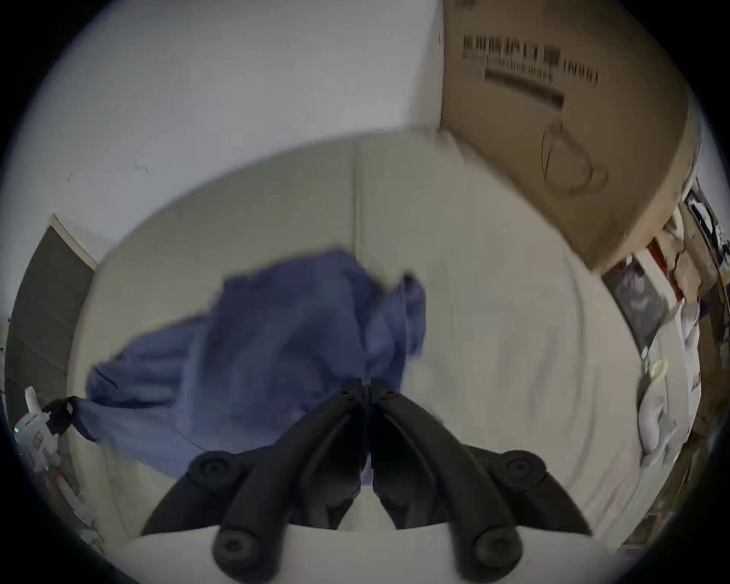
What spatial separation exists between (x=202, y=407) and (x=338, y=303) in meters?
0.180

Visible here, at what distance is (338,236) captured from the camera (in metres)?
0.266

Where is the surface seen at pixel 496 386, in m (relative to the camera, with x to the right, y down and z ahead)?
(0.117, 0.083, 0.158)

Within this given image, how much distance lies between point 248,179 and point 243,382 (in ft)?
1.455

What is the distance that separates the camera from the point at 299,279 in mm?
221

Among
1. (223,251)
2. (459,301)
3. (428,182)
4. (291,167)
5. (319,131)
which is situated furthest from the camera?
(319,131)

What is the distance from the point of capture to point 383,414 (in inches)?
2.97

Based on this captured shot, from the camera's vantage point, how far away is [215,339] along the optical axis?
0.621 ft

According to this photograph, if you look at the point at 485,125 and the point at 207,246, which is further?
the point at 485,125

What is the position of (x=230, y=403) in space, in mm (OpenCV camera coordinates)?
(-126, 104, 159)

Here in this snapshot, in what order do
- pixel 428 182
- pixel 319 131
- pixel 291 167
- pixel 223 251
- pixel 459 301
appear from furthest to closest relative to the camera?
pixel 319 131, pixel 291 167, pixel 428 182, pixel 223 251, pixel 459 301

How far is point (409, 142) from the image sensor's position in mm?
422

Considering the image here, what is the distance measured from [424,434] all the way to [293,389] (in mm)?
134

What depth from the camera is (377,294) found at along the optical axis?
0.213m

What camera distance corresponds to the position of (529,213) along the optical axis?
273 mm

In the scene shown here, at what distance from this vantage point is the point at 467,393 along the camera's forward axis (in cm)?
15.9

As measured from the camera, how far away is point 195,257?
0.285 m

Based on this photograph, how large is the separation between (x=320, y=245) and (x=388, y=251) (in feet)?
0.277

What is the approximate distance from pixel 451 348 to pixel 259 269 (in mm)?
236

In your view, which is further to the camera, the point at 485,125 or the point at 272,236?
the point at 485,125

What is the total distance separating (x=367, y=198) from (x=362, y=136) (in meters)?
0.304

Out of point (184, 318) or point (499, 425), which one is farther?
point (184, 318)

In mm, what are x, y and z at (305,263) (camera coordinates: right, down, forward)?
(-66, -32, 233)
